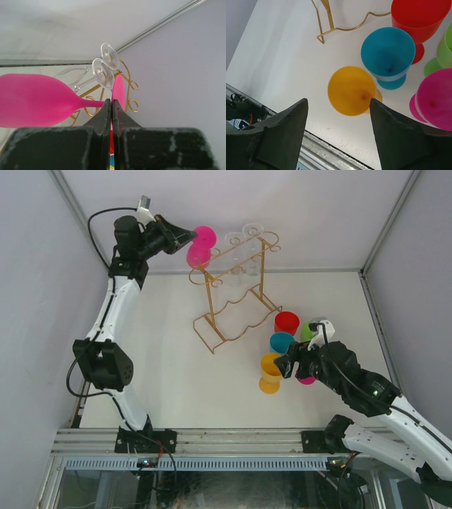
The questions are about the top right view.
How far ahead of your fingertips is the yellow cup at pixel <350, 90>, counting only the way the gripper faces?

To be level with the yellow cup at pixel <350, 90>, the gripper must still advance 92 millimeters.

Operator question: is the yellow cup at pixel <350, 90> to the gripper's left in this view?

no

